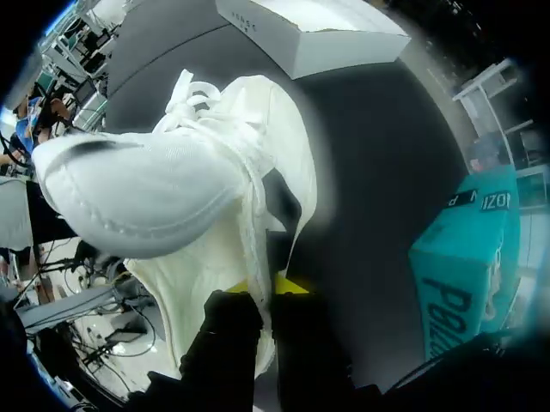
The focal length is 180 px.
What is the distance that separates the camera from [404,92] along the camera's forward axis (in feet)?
0.774

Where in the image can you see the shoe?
(164, 184)

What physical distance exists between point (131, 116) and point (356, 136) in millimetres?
402

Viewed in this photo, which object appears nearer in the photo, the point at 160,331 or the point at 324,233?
the point at 324,233

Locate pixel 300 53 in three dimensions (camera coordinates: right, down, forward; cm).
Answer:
(4.2, -20.8, 17.8)

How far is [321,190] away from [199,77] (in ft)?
0.917

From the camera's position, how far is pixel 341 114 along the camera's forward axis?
23.3 cm

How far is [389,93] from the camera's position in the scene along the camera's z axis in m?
0.236

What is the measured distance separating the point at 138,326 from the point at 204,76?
1096 millimetres

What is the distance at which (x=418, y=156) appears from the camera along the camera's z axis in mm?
229

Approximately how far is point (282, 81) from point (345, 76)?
0.116 metres

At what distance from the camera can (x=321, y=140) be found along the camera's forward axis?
0.231 metres

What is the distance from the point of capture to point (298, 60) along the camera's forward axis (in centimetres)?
19.2

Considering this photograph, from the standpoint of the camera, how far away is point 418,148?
229 mm

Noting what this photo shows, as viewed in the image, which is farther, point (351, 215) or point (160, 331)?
point (160, 331)

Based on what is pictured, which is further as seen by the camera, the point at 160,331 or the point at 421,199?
the point at 160,331

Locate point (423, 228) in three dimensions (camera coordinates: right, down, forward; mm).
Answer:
(258, 37, 222)

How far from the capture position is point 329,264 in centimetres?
22.2
